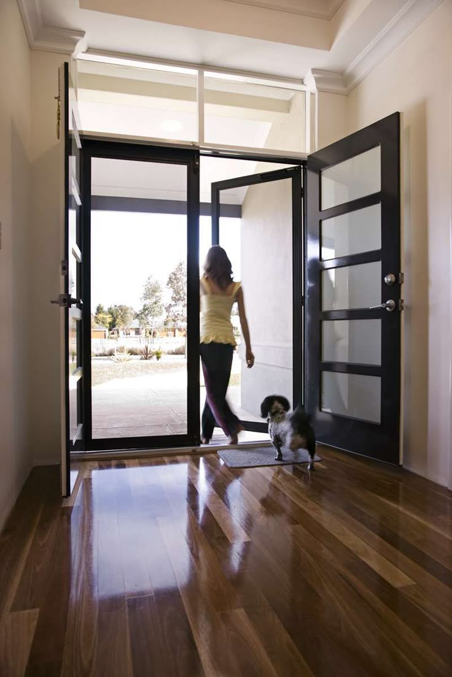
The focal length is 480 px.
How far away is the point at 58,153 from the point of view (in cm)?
322

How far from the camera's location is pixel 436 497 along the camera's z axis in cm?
252

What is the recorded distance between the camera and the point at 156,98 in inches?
138

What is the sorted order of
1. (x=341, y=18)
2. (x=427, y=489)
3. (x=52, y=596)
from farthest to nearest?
(x=341, y=18)
(x=427, y=489)
(x=52, y=596)

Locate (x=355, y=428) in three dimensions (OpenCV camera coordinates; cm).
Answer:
(87, 60, 323)

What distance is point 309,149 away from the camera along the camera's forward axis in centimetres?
375

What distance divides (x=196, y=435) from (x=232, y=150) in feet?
6.87

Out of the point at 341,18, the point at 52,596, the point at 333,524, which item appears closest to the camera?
the point at 52,596

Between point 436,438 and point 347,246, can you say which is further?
point 347,246

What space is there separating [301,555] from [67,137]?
2236mm

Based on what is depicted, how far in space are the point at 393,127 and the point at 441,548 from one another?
2.35m

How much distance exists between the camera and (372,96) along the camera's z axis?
347 centimetres

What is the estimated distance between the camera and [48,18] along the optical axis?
298cm

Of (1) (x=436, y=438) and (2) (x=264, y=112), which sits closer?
(1) (x=436, y=438)

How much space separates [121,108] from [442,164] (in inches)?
85.2

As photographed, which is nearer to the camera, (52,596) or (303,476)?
(52,596)

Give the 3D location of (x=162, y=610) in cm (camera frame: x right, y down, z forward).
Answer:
(-20, 84, 149)

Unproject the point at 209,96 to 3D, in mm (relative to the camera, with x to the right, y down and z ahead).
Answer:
(-121, -1797, 3596)

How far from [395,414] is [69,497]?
1922mm

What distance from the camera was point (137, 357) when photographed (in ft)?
12.6

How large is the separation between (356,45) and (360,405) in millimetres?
2444

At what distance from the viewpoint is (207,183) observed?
14.3ft

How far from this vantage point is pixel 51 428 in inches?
126
